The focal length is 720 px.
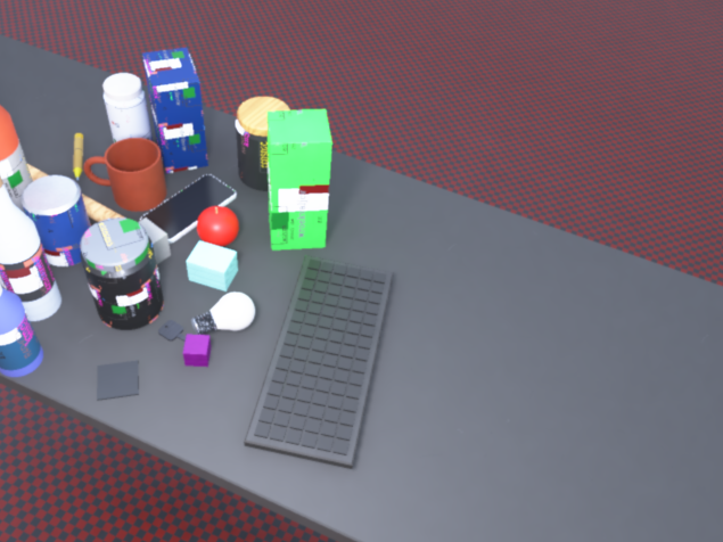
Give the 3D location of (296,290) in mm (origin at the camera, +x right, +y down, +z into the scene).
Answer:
(-89, 27, 995)

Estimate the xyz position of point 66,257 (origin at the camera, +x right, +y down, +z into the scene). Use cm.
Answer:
(-40.4, -1.8, 99.0)

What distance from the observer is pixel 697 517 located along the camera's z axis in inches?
33.30

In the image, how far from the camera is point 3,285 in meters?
0.90

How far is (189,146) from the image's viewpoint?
1.12 m

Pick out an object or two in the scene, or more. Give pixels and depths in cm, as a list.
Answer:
- jar [122,273]: 86.1 cm
- key [171,330]: 94.9 cm
- cube [197,350]: 90.2 cm

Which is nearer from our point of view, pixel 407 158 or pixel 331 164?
pixel 331 164

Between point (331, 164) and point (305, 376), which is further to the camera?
point (331, 164)

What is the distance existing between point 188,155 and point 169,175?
4.6cm

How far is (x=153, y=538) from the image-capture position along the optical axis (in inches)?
60.61

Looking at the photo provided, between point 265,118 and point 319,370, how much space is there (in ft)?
1.26

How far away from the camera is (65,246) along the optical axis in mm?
974

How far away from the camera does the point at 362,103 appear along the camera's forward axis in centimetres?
257.7

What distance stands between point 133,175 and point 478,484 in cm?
63.0

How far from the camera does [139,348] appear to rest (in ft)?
3.05

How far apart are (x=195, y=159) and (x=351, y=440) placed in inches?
21.07

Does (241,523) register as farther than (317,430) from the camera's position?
Yes

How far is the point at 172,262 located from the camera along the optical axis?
1.03 meters
